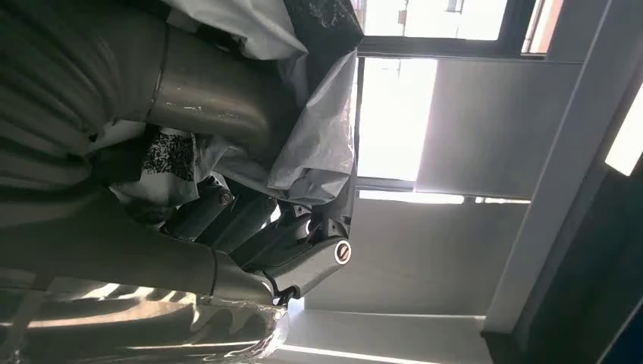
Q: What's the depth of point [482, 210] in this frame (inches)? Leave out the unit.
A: 102.0
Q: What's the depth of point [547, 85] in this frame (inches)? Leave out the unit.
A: 89.7
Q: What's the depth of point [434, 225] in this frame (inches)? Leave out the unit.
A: 106.3
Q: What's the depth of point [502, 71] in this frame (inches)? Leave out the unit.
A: 92.0
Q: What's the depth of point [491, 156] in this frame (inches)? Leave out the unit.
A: 99.9
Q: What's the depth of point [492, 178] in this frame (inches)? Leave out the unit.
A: 101.5
